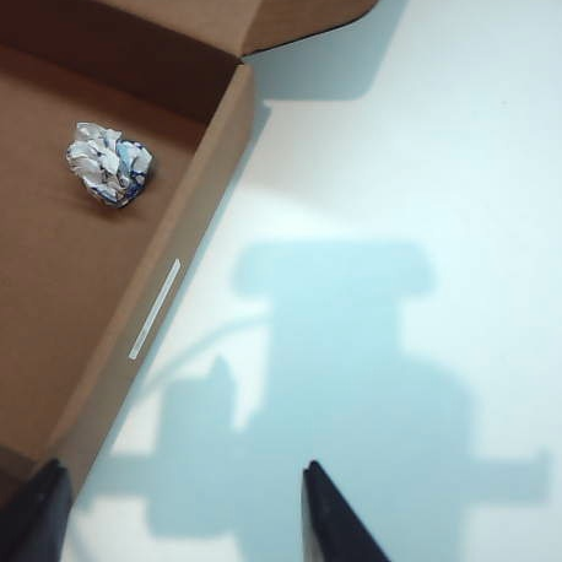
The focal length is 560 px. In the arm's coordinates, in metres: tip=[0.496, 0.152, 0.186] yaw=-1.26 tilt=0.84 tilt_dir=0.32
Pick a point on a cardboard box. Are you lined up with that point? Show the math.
Cardboard box: pixel (4, 307)
Spot straight below the gripper: (225, 451)
Gap right in the image: about -0.102 m
Gap up in the image: about 0.060 m
Image right, in the arm's axes = (cos(yaw), sin(yaw)) = (cos(-1.26), sin(-1.26)) = (0.306, -0.952)
Image up, in the arm's axes = (-sin(yaw), cos(yaw)) = (0.952, 0.306)
Move = gap right * image right + gap up * image up = -0.102 * (0.306, -0.952) + 0.060 * (0.952, 0.306) = (0.026, 0.115) m
Target = tip + move = (0.496, 0.152) + (0.026, 0.115) = (0.522, 0.267) m
Distance to move = sqrt(0.026^2 + 0.115^2) = 0.118 m
Lined up (within 0.02 m)? 0.118 >= 0.02, so no
